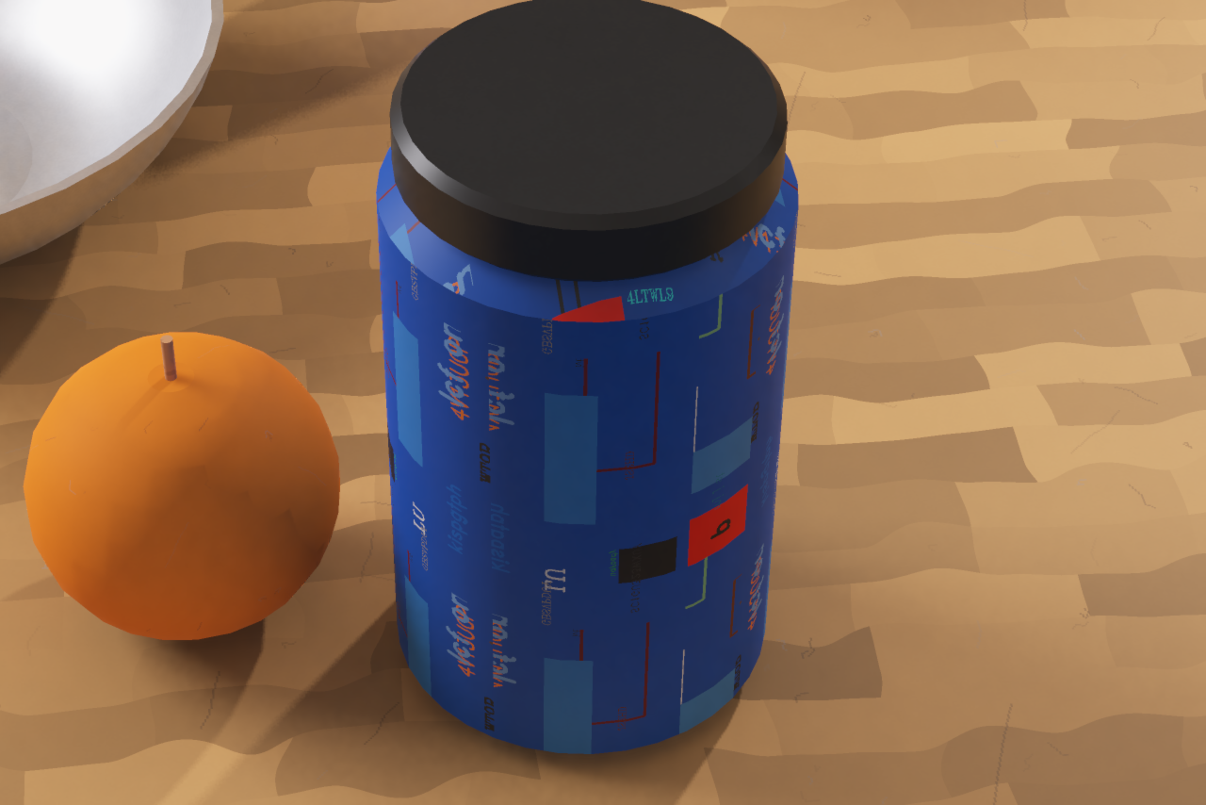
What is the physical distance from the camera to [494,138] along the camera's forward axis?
1.617 feet

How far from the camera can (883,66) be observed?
0.759m

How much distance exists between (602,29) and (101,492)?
0.138m

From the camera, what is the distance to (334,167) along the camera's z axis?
720mm

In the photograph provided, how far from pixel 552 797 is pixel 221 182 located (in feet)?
0.736

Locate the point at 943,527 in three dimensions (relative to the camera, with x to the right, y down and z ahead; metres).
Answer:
(0.077, 0.028, 0.622)

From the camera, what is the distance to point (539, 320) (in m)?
0.487

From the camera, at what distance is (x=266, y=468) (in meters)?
0.559

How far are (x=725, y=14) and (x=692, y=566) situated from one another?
0.920 ft

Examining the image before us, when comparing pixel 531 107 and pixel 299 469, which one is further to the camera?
pixel 299 469

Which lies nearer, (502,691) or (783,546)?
(502,691)

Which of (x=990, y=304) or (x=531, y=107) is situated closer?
(x=531, y=107)

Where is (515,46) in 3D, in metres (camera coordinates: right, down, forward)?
(-0.016, -0.066, 0.515)

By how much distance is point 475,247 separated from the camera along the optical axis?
0.486 m

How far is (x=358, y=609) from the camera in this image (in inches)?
23.61

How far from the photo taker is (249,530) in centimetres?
55.7

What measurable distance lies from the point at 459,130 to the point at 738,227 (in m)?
0.053
